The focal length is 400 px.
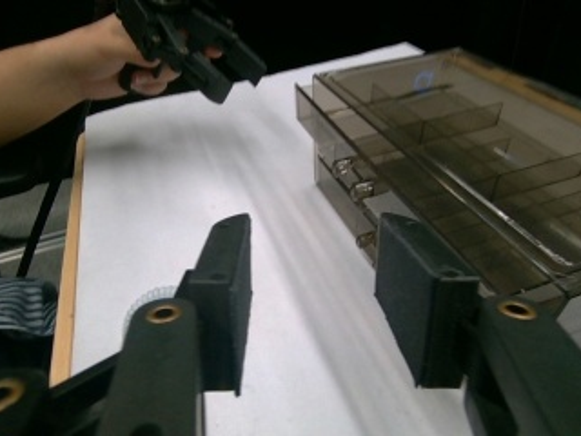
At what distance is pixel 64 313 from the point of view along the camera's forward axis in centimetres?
27.9

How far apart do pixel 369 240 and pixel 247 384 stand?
12.6cm

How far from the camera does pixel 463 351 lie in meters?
0.074

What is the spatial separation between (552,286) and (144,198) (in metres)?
0.328

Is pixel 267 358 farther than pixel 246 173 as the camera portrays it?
No

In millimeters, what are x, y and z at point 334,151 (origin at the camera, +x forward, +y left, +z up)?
(286, -32, 48)

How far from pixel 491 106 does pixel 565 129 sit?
0.184 ft

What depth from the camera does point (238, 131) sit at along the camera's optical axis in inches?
18.02

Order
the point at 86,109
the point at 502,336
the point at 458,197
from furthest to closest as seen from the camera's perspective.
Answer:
the point at 86,109 > the point at 458,197 > the point at 502,336

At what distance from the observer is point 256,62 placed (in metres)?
0.368

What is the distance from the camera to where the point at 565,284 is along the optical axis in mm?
144

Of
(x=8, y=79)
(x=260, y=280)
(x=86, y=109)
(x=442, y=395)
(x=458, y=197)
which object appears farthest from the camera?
(x=86, y=109)

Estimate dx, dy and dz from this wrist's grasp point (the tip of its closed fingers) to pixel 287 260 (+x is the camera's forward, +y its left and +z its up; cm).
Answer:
(18.8, 0.8, -2.6)

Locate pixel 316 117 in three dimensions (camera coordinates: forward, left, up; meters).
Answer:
(0.291, -0.019, 0.074)

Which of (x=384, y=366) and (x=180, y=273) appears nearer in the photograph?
(x=384, y=366)

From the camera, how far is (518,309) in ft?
0.230

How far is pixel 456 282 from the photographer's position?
73mm

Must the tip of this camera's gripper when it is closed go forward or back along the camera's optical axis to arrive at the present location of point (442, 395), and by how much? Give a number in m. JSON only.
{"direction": "forward", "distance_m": 0.105}

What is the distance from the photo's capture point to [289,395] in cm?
22.3

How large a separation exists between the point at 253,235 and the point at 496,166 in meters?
0.193

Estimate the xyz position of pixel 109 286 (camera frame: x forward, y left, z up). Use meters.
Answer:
(0.291, 0.135, -0.051)

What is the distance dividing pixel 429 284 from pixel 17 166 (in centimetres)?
47.9

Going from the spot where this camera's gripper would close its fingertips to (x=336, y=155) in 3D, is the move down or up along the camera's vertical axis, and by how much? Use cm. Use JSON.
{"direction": "up", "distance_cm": 5.2}

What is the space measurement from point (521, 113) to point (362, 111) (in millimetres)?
122

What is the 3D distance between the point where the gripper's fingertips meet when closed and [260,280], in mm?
182

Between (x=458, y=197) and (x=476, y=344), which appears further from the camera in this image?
(x=458, y=197)

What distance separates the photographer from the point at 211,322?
7.3cm
